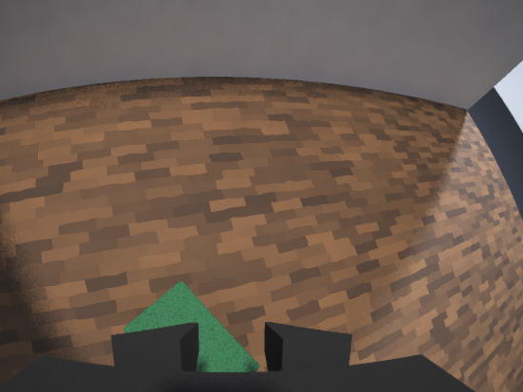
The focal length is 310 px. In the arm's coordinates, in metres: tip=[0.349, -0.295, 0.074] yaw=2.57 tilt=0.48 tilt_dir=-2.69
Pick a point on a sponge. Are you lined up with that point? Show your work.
Sponge: at (211, 331)
Where the gripper would land: (196, 341)
Error right in the image: about 0.012 m
Error up in the image: about 0.009 m
Image right, in the arm's axes = (cos(yaw), sin(yaw)) = (cos(2.57), sin(2.57)) = (-0.841, 0.541)
Image up, in the arm's axes = (-sin(yaw), cos(yaw)) = (-0.541, -0.841)
Move = error right * image right + error up * image up = 0.012 * (-0.841, 0.541) + 0.009 * (-0.541, -0.841) = (-0.015, -0.001) m
New position = tip + move = (0.349, -0.295) + (-0.015, -0.001) = (0.334, -0.296) m
Distance to move = sqrt((-0.015)^2 + (-0.001)^2) = 0.015 m
Lined up (within 0.02 m)? 0.015 < 0.02, so yes
